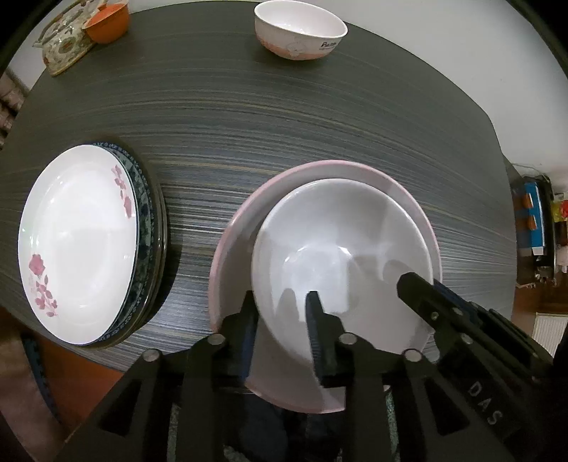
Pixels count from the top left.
Prompt: Please report the distance between the lens and the white bowl at (337, 220).
Response: 142 mm

